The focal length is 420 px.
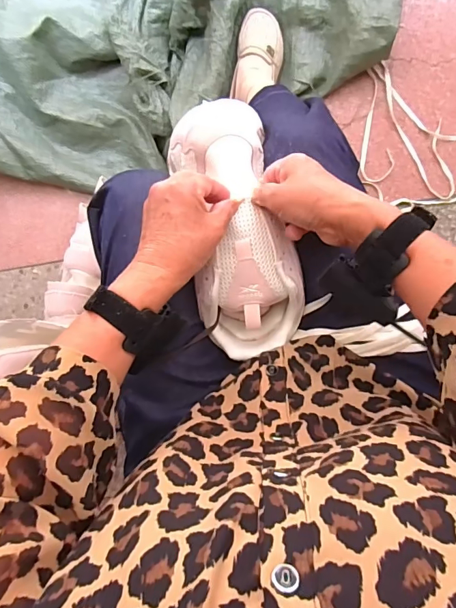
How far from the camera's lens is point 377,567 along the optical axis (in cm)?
18.4

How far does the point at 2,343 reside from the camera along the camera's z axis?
0.569m

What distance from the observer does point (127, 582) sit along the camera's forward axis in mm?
202

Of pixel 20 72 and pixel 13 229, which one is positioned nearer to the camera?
pixel 20 72

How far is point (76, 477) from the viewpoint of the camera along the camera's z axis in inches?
11.07

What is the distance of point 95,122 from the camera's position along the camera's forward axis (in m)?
0.832

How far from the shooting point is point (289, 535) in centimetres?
20.5

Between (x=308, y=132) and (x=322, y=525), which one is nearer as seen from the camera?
(x=322, y=525)

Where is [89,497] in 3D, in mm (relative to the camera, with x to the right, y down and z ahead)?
(-92, 130, 291)

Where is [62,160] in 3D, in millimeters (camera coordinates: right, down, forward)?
(-329, -287, 854)

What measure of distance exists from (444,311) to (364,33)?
647mm

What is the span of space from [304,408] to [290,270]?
0.425 feet

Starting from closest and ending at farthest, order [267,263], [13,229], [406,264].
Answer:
[406,264]
[267,263]
[13,229]

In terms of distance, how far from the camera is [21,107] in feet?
2.766

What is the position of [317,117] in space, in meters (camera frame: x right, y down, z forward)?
(0.096, -0.198, 0.440)

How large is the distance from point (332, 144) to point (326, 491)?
1.124ft

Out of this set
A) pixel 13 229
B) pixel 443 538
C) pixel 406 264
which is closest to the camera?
pixel 443 538

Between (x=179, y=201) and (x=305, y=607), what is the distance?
0.893ft

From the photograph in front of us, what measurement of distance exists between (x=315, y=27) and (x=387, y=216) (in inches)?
25.48

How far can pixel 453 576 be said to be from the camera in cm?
17.5

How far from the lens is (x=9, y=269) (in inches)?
36.56

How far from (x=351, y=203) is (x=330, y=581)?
0.239m

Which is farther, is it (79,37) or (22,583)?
(79,37)
